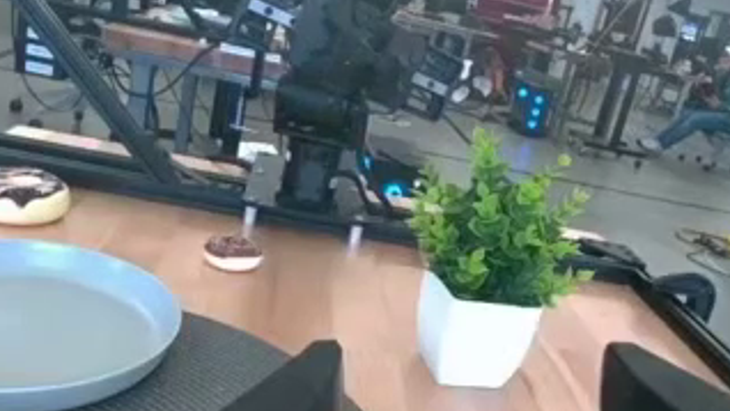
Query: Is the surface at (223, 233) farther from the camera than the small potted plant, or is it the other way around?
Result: the surface at (223, 233)
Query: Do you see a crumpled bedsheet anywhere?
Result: no
